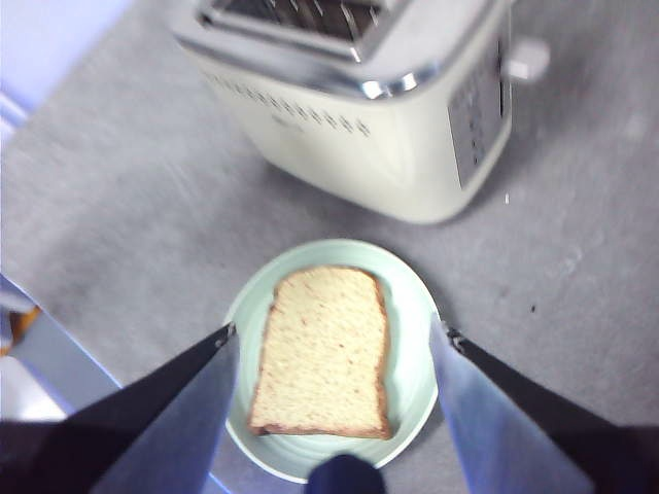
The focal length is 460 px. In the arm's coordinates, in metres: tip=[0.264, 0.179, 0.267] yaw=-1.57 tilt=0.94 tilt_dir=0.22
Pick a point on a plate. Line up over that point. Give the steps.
Plate: pixel (412, 310)
Spot straight below the gripper: (432, 454)
Error right in the image ≈ -0.004 m
Error up in the image ≈ 0.108 m
Image right, in the arm's axes = (cos(yaw), sin(yaw)) = (cos(-1.57), sin(-1.57)) = (0.001, -1.000)
Image up, in the arm's axes = (-sin(yaw), cos(yaw)) = (1.000, 0.001)
Move = error right × image right + error up × image up = -0.004 × (0.001, -1.000) + 0.108 × (1.000, 0.001) = (0.108, 0.004) m
New position = tip + move = (0.264, 0.179) + (0.108, 0.004) = (0.372, 0.183) m
Distance to move = √(0.108² + 0.004²) = 0.108 m
Lined up to begin with (within 0.02 m)? 0.108 ≥ 0.02, so no
